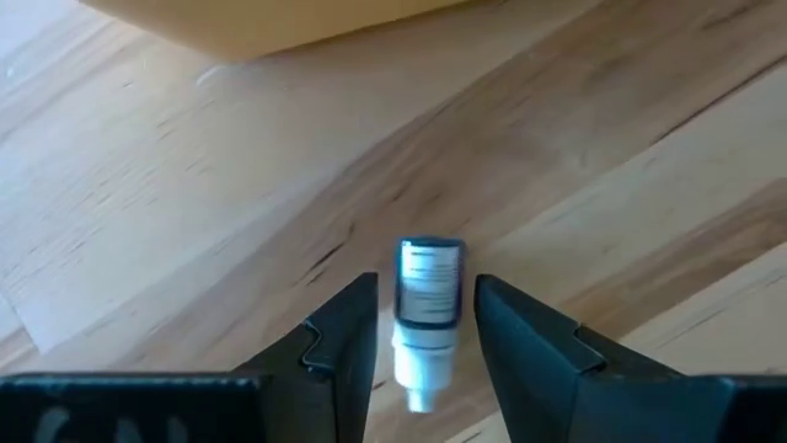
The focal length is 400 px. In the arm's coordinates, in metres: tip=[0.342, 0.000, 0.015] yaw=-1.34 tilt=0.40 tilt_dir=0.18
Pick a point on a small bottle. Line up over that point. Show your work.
Small bottle: at (431, 260)
Where the gripper would land: (433, 294)
Error right in the picture ≈ -0.001 m
Error up in the picture ≈ 0.009 m
Picture right, in the arm's axes = (cos(yaw), sin(yaw)) = (cos(-1.34), sin(-1.34)) = (0.229, -0.973)
Picture up, in the arm's axes = (-sin(yaw), cos(yaw)) = (0.973, 0.229)
Move = error right · picture right + error up · picture up = -0.001 · (0.229, -0.973) + 0.009 · (0.973, 0.229) = (0.009, 0.003) m
Goal = tip + move = (0.342, 0.000) + (0.009, 0.003) = (0.351, 0.003) m
Length of the move = √(0.009² + 0.003²) = 0.009 m
Lined up before the move (within 0.02 m)? 0.009 < 0.02, so yes
